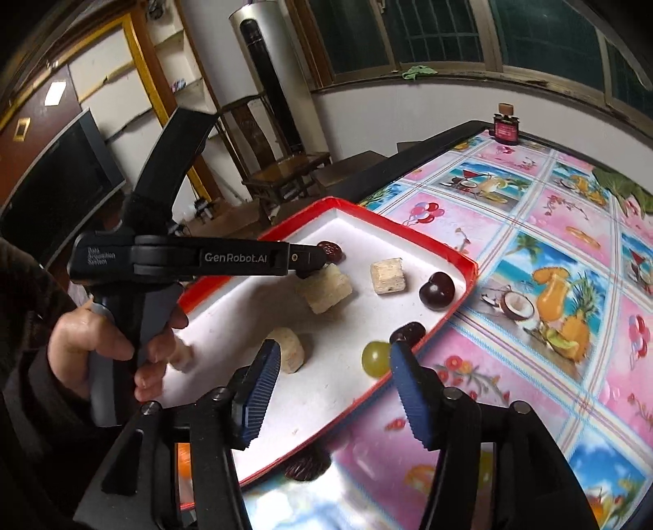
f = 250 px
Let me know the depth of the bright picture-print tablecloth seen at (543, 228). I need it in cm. 20.9 cm
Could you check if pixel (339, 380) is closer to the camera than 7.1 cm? No
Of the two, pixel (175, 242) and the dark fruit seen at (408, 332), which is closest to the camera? Pixel (175, 242)
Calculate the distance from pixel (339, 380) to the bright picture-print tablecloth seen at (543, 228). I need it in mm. 273 mm
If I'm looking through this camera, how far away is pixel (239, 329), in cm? 22.8 cm
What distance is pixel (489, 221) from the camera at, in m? 0.242 m
